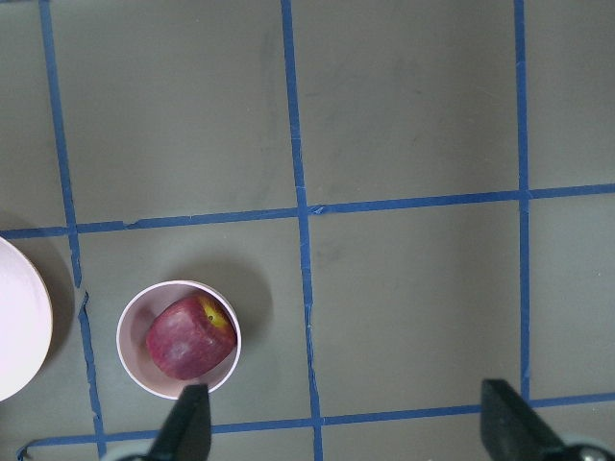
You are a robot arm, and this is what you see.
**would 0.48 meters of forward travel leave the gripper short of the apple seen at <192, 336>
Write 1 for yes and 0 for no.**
0

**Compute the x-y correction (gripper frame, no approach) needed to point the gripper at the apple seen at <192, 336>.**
Left: 0.121 meters, down: 0.064 meters.

